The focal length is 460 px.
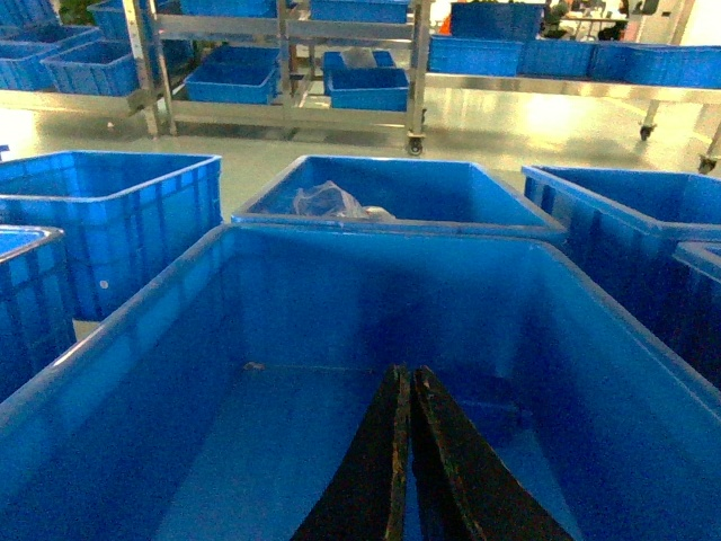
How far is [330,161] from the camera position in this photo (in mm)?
885

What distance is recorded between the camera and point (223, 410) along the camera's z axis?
424 millimetres

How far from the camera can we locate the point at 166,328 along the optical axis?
12.10 inches

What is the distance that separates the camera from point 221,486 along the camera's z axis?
0.350 meters

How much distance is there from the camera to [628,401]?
0.269 metres

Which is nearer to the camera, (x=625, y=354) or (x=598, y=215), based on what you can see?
(x=625, y=354)

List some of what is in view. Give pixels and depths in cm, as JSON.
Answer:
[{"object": "empty blue bin", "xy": [158, 339], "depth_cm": 29.6}]

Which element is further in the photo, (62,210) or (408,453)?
(62,210)

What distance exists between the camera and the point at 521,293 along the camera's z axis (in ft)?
1.449

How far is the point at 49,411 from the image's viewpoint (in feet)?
0.650

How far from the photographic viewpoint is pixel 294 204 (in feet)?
2.318

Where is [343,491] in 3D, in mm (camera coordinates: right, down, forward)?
(-4, 31, 65)

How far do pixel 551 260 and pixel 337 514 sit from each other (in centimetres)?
37.5

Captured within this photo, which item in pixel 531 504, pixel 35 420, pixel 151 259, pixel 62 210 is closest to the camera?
pixel 531 504

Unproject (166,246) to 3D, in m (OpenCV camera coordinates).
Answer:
(-0.304, -0.051, 0.675)

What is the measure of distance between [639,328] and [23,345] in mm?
460

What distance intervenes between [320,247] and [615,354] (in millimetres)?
271

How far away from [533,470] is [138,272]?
52.2 centimetres
